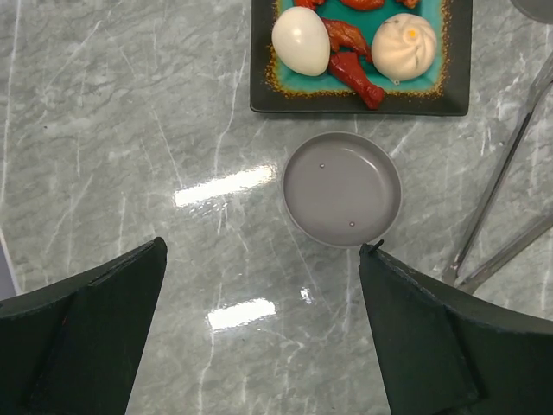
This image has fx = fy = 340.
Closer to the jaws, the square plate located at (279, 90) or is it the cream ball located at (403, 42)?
Closest is the square plate.
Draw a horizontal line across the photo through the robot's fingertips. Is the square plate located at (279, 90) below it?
No.
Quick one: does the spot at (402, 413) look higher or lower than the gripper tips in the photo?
In the photo, the spot at (402, 413) appears lower than the gripper tips.
